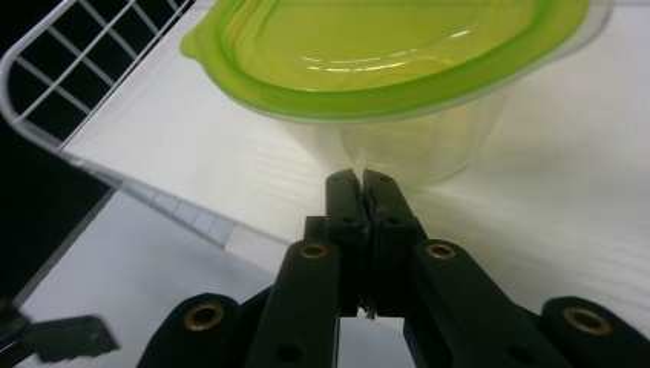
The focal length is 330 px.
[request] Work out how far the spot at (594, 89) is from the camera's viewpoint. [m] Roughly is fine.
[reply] I'd say 0.33m.
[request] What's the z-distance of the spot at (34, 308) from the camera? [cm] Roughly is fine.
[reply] Approximately 41cm.
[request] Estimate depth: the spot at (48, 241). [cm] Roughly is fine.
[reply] The camera is 115cm from the spot at (48, 241).
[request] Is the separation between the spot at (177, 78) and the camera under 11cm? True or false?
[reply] False
